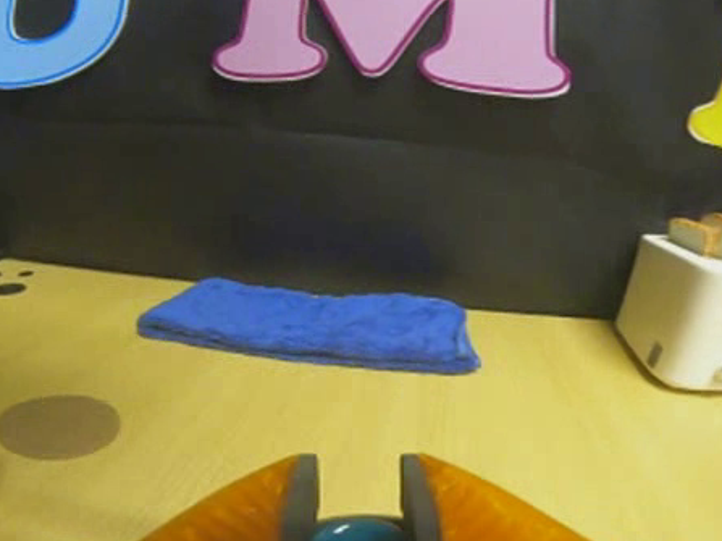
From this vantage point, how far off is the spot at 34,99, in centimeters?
56
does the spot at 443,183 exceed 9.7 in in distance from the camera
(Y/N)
Y
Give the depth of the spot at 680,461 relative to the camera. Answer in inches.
13
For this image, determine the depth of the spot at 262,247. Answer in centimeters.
63
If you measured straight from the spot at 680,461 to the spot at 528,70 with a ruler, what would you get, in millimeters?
449
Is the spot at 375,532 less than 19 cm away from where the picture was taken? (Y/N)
Y
